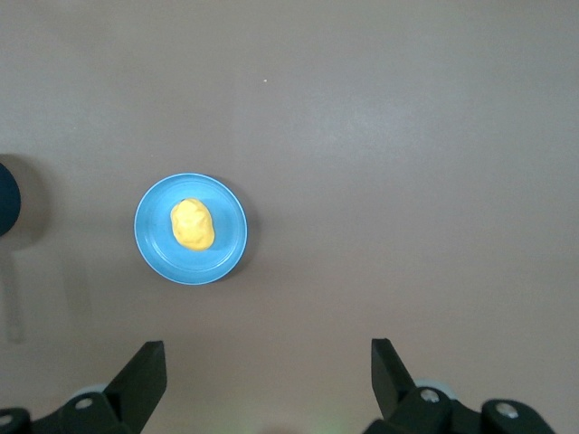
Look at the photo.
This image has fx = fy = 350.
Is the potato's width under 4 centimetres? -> no
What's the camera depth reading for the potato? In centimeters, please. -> 57 centimetres
